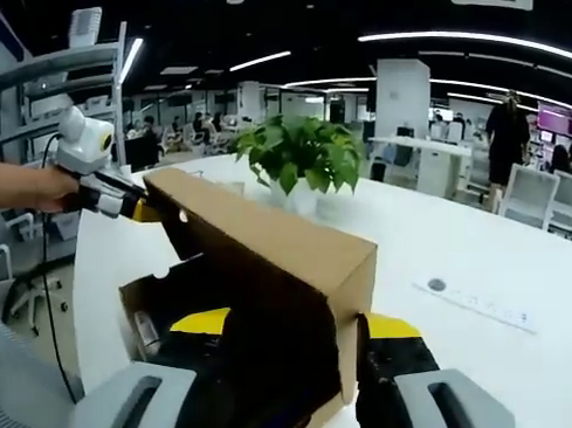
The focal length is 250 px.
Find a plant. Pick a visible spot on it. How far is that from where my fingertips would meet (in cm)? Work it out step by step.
Where the fingertips would meet: pixel (313, 298), depth ≈ 12.8 cm
Plant: pixel (296, 147), depth ≈ 61.4 cm
Ahead = object depth - fingertip depth = 61.4 - 12.8 = 48.6 cm
Right of the fingertips ≈ -0.2 cm
Down from the fingertips ≈ -18.0 cm
Distance = √(ahead² + right² + down²) = √(48.6² + (-0.2)² + (-18.0)²) = 51.8 cm
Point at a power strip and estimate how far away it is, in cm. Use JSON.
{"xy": [483, 306], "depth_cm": 32.8}
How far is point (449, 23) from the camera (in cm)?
247.7
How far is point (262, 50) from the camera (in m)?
4.677
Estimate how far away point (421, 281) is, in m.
0.431
